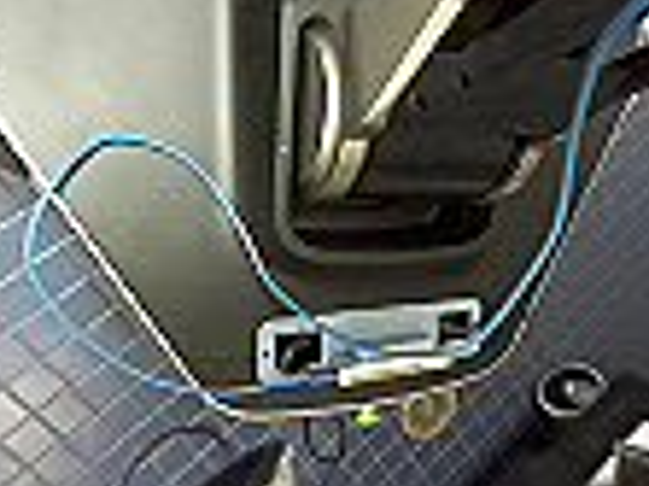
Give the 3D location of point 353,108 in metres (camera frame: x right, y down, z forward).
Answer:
(0.019, -0.084, 0.329)

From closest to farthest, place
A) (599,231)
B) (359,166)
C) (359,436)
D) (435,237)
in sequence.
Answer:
(359,166), (435,237), (359,436), (599,231)

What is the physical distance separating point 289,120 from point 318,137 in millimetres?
33

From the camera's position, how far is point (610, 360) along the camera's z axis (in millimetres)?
1164

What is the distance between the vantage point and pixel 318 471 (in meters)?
0.874

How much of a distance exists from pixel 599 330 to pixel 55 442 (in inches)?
41.53

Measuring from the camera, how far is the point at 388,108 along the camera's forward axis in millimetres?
319

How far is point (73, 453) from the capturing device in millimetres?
691

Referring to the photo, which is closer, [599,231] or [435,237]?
[435,237]

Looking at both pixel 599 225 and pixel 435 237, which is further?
pixel 599 225

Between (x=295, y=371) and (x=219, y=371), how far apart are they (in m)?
0.058

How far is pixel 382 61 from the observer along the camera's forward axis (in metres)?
0.310

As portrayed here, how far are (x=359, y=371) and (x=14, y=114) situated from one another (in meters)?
0.289

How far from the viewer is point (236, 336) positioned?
1.295 ft

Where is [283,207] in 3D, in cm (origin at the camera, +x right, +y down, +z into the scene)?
(-2.8, -2.4, 37.1)

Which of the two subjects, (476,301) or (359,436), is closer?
(476,301)

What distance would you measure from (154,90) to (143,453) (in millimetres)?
559

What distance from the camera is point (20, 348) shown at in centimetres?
64.2

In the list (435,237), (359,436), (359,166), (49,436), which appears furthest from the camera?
(359,436)

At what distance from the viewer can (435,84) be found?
12.14 inches

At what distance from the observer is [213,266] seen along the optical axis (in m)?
0.383

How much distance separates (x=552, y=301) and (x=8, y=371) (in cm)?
93.2

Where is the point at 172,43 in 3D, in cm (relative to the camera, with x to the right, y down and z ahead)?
(-10.1, -13.3, 36.0)
